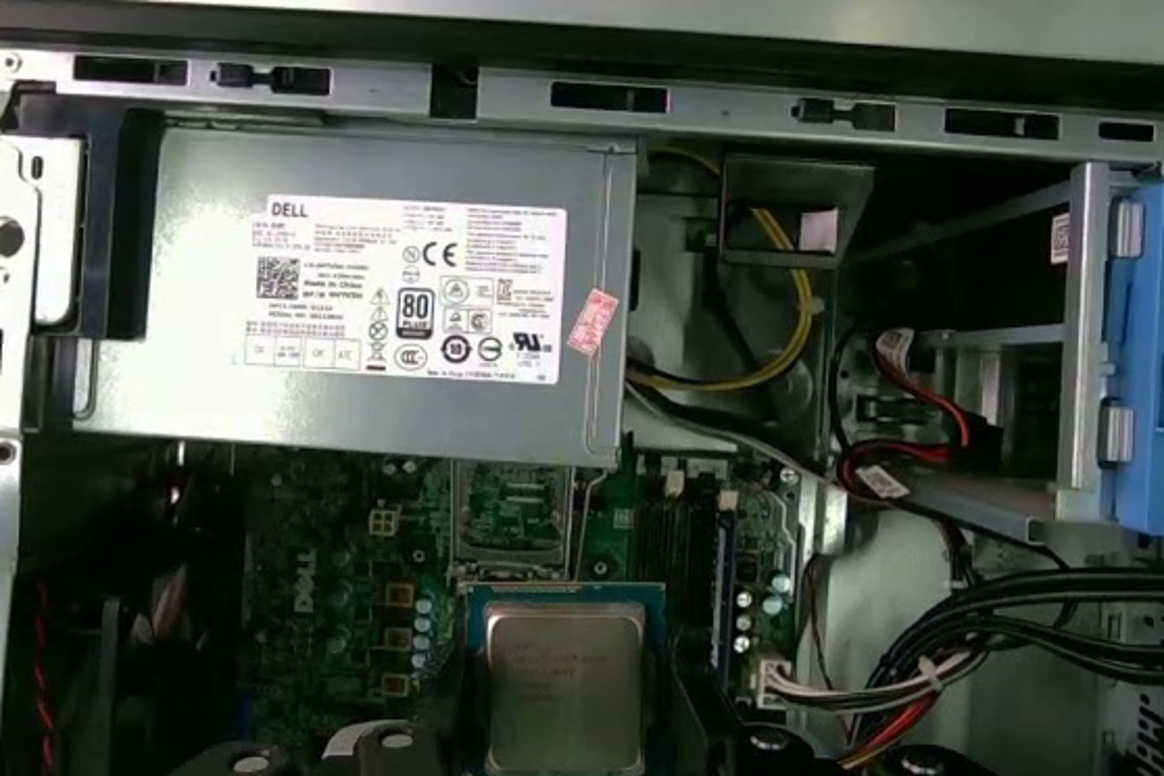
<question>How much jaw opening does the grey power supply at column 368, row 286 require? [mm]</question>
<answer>The width across the grey power supply at column 368, row 286 works out to 79 millimetres.</answer>
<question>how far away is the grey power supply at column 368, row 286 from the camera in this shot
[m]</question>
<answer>The grey power supply at column 368, row 286 appears at a camera distance of 0.201 metres.</answer>
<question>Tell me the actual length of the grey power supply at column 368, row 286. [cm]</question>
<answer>The longest side of the grey power supply at column 368, row 286 is approximately 11.6 centimetres.</answer>
